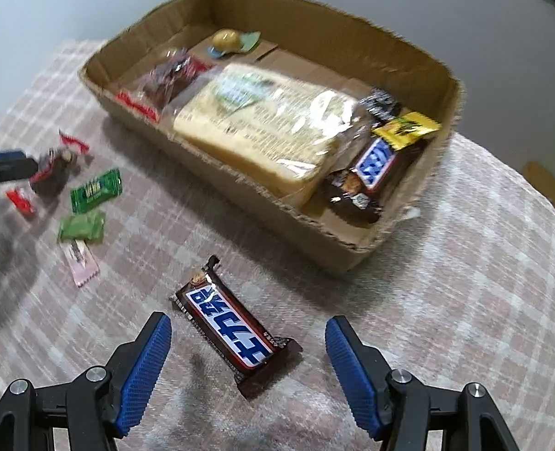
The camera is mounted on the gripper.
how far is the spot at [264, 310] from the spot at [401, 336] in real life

0.086 m

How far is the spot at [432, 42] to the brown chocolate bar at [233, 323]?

0.641 m

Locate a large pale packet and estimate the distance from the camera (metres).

[267, 126], 0.151 m

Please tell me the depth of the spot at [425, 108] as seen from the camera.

0.190 m

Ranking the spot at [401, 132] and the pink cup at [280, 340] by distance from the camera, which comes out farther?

No pink cup in view, so I can't say.

